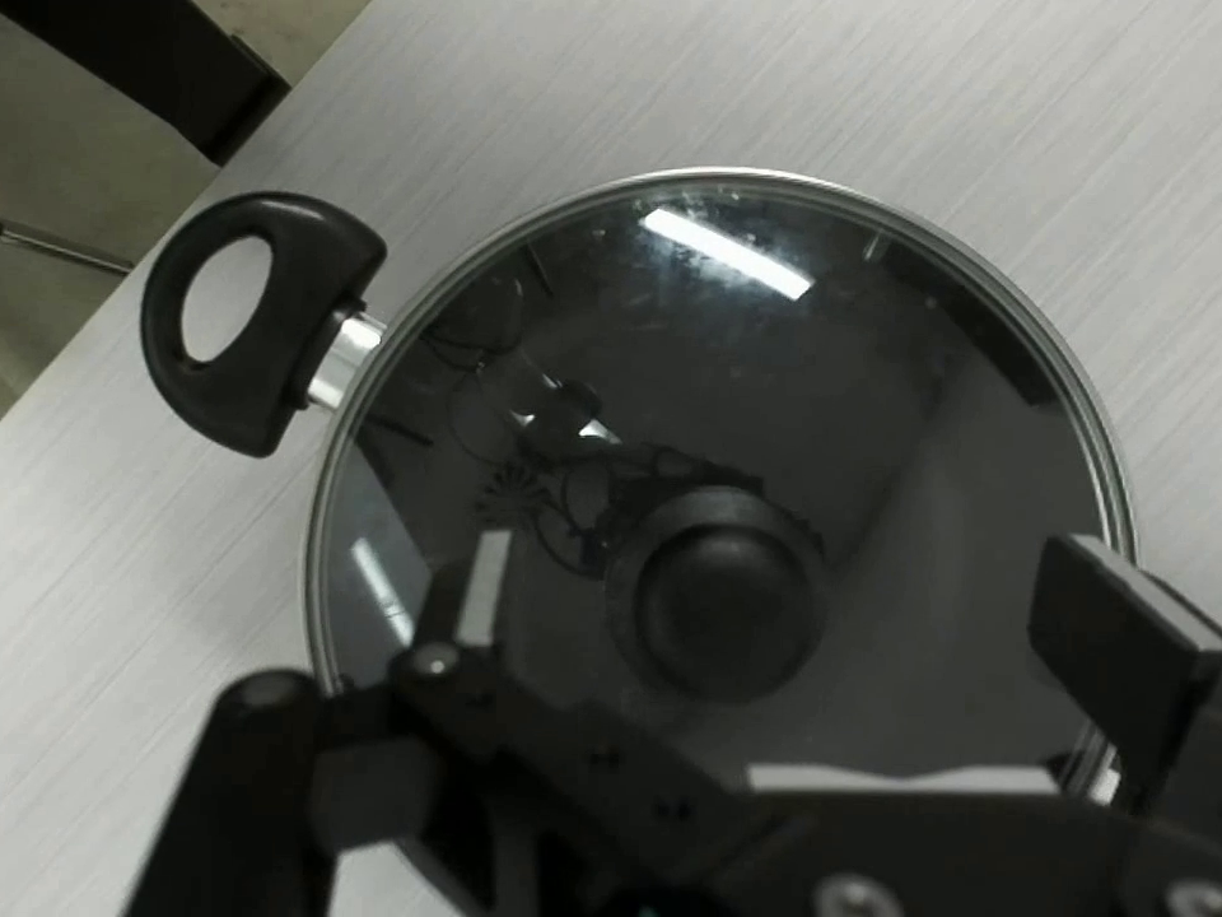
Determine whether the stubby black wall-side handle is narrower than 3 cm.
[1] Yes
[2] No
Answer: 2
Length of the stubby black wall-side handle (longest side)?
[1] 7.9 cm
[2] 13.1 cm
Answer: 1
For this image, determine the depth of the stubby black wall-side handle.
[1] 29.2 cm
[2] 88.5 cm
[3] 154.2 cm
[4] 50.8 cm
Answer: 1
